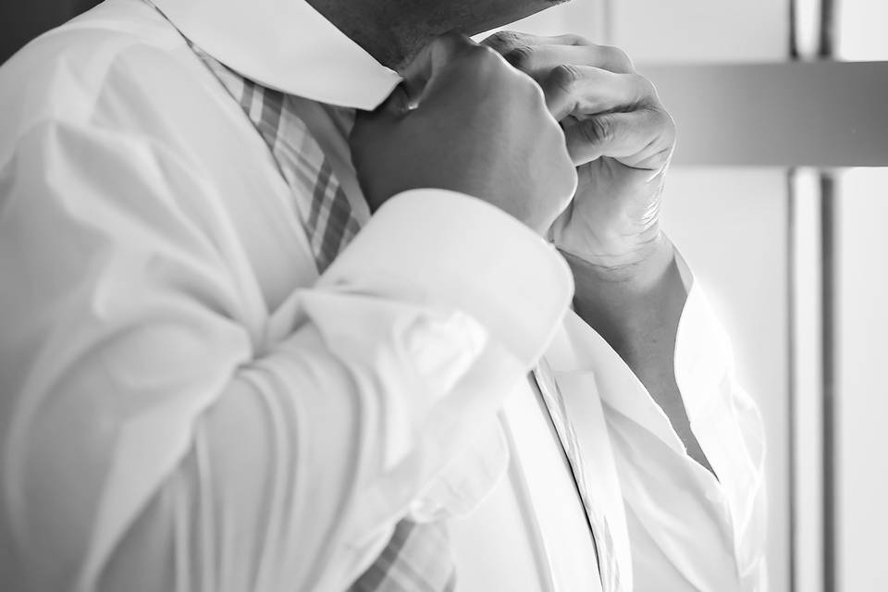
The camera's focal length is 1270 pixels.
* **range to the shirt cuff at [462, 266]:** 59.4 centimetres.
